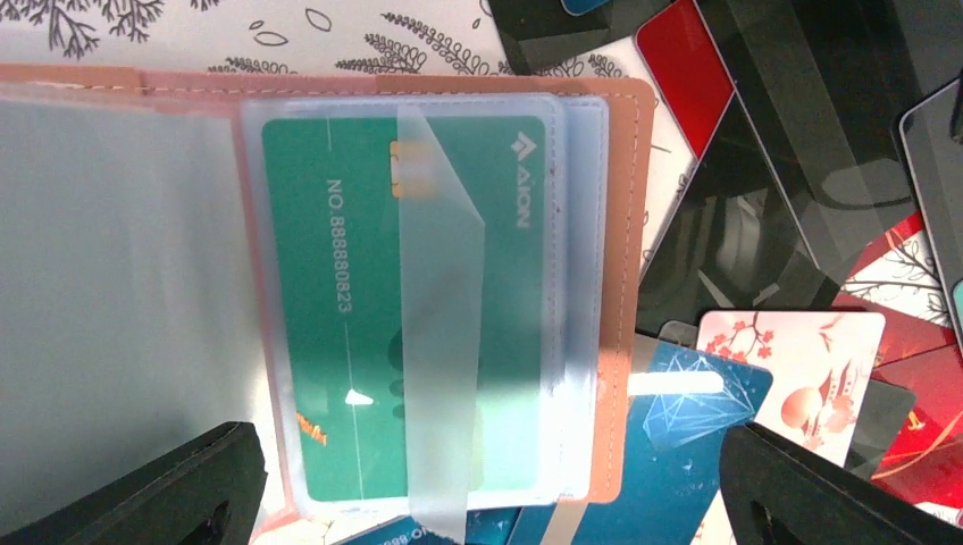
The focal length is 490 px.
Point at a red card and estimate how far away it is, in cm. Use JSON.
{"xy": [677, 45], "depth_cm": 10.7}
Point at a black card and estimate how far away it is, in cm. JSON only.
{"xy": [546, 34], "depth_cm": 10.3}
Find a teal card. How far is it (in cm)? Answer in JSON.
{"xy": [332, 192], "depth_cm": 9.3}
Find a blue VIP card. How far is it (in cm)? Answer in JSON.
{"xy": [680, 422], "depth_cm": 13.2}
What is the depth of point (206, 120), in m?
0.087
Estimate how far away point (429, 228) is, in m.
0.096
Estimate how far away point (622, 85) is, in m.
0.105
